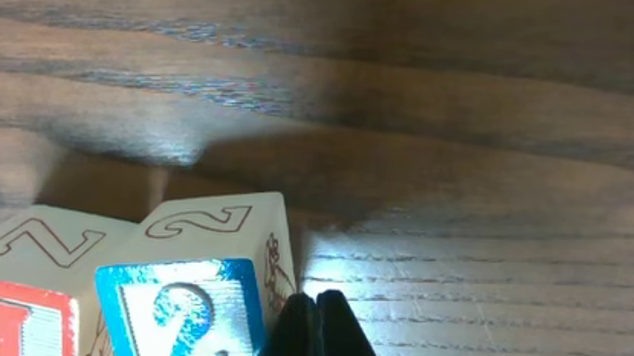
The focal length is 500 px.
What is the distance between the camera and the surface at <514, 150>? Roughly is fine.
10 centimeters
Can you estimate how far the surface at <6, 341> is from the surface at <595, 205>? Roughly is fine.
12 centimeters
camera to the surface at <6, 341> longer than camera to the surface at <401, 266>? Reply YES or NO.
NO
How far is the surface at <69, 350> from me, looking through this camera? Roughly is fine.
9 centimeters
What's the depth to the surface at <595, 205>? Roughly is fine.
11 centimeters
